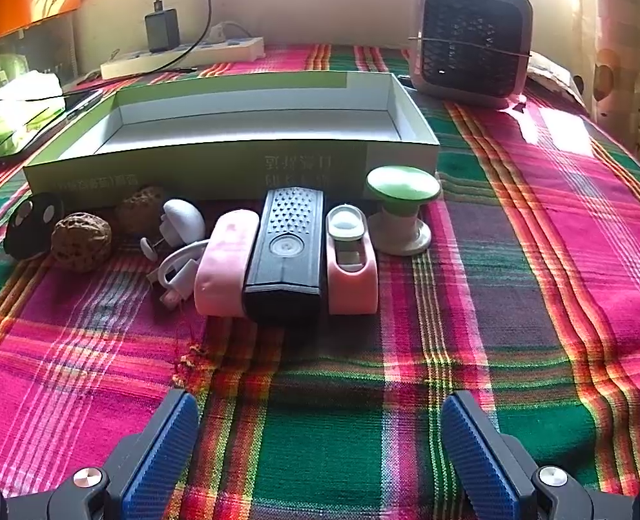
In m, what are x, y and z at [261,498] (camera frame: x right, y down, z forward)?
(-0.017, 0.067, 0.097)

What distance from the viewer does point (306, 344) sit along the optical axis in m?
0.141

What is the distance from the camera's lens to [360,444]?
11.1 centimetres

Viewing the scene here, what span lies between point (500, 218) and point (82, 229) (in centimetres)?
21.5

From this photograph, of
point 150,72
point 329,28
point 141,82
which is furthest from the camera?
point 329,28

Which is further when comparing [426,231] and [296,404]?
[426,231]

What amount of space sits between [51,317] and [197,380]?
0.084 meters

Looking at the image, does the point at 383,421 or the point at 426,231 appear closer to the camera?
the point at 383,421

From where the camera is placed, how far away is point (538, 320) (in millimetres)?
149

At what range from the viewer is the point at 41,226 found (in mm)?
178

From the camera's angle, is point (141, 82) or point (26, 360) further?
point (141, 82)

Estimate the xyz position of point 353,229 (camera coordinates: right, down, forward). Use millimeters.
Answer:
(13, -12, 157)

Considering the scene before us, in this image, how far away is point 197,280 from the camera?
0.137 m

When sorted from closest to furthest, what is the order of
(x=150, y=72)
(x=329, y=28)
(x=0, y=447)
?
(x=0, y=447)
(x=150, y=72)
(x=329, y=28)

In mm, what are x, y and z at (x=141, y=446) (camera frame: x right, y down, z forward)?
(-40, 41, 76)

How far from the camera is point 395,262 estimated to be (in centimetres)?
17.6

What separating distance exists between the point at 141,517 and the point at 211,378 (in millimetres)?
66

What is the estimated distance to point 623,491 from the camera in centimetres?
8.8

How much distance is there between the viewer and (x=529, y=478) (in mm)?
66

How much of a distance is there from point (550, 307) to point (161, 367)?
16.2 centimetres

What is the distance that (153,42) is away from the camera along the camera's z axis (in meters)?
0.508

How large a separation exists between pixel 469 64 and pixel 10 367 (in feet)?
1.347

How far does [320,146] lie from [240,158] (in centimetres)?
4.0
